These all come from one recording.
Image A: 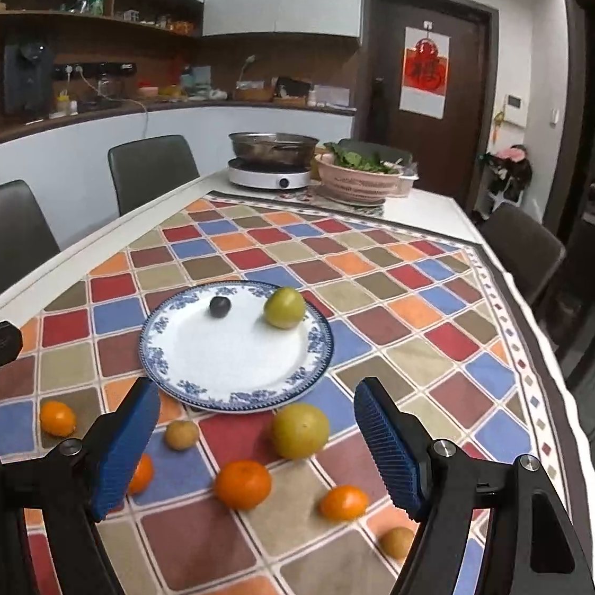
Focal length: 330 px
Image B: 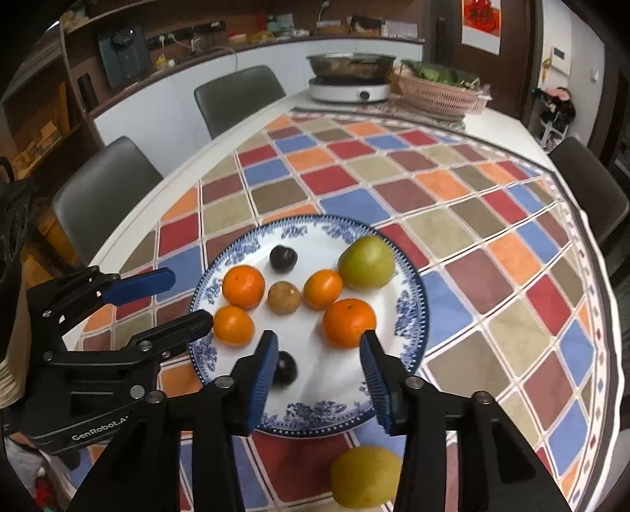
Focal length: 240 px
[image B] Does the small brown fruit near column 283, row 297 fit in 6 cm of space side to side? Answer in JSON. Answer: {"value": true}
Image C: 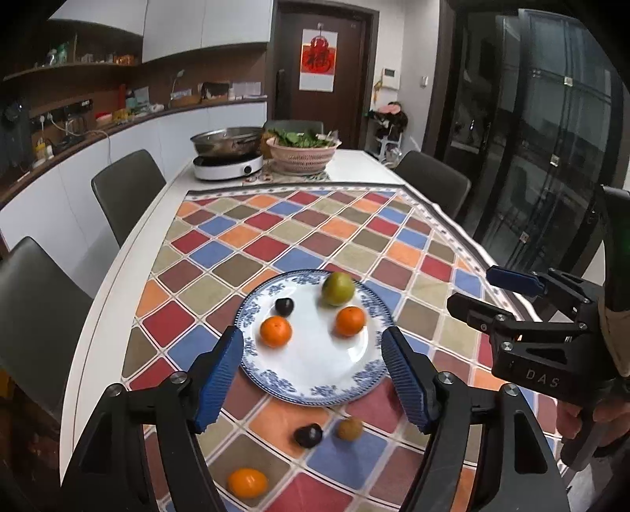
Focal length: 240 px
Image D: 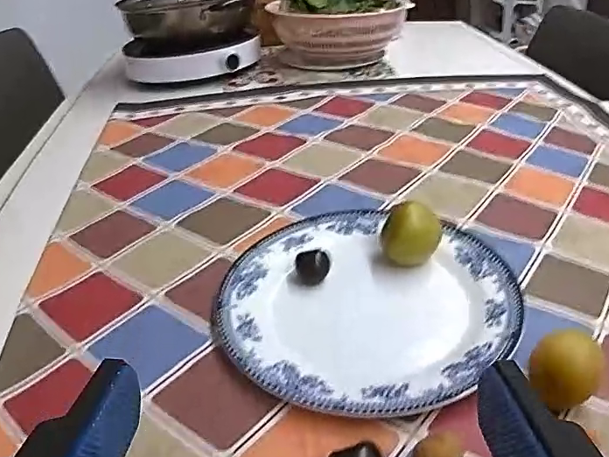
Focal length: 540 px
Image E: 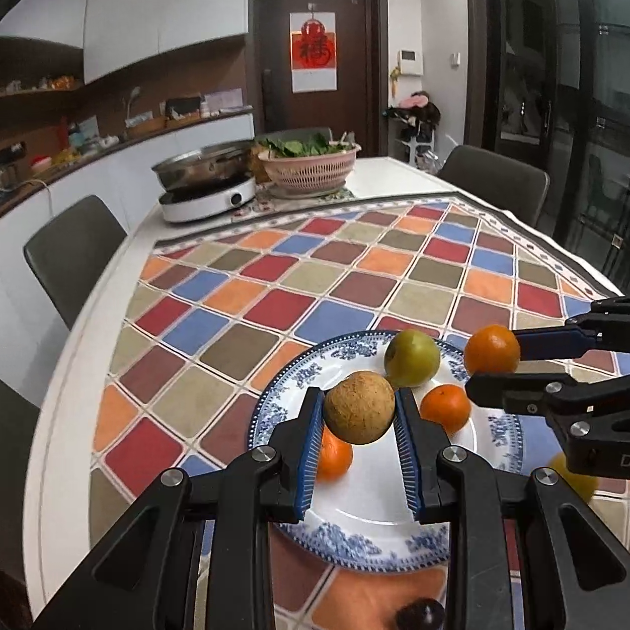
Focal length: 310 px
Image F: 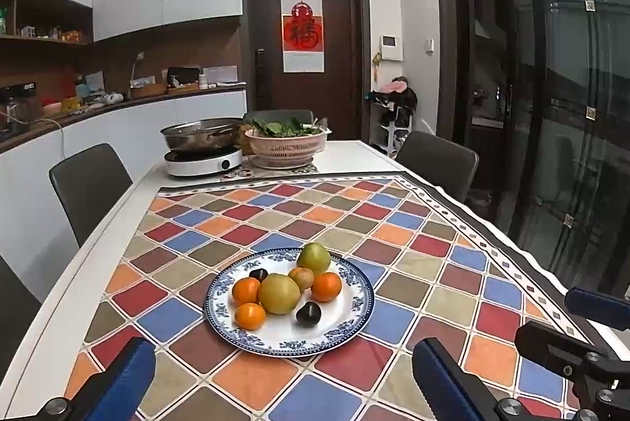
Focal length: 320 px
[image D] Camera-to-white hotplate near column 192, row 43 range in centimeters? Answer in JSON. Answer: {"value_cm": 85.1}
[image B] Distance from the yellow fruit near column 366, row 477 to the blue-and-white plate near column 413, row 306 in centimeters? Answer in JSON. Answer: {"value_cm": 14.0}
